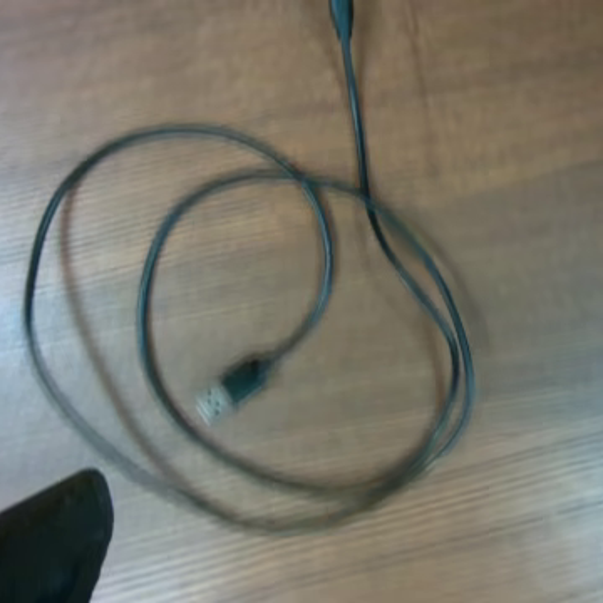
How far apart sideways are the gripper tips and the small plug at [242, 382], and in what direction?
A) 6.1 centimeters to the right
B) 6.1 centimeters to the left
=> B) 6.1 centimeters to the left
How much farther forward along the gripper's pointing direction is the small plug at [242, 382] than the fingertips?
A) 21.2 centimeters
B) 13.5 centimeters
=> B) 13.5 centimeters
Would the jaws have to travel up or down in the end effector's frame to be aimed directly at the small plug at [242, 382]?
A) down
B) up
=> A) down
